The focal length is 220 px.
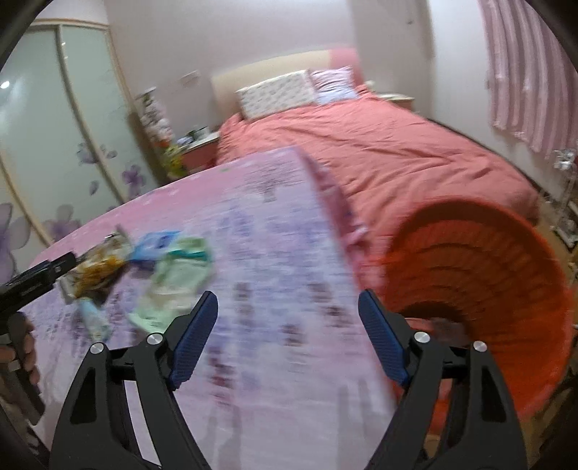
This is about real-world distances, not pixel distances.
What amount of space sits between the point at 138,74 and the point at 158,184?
1.281 metres

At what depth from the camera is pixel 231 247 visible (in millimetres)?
247

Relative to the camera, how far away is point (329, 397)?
0.392 feet

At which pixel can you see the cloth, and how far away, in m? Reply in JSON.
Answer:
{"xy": [275, 253], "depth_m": 0.226}

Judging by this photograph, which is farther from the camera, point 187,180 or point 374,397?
point 187,180

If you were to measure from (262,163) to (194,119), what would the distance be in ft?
6.798

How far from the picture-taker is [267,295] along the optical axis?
7.52 inches

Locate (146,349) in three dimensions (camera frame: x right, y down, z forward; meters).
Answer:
(-0.053, 0.042, 0.062)

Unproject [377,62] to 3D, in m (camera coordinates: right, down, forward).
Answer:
(0.990, -1.947, 1.791)

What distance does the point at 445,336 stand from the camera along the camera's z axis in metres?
0.299

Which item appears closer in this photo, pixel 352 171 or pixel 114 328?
pixel 114 328

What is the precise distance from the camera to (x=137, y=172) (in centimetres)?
170.3

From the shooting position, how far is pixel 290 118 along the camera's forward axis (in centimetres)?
160.9

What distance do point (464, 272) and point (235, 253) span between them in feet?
1.151

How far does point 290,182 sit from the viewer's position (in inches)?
12.70

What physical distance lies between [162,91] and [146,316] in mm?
2398

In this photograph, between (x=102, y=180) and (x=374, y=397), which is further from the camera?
(x=102, y=180)

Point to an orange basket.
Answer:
(488, 289)

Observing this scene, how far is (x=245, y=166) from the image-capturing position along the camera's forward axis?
40.8 cm
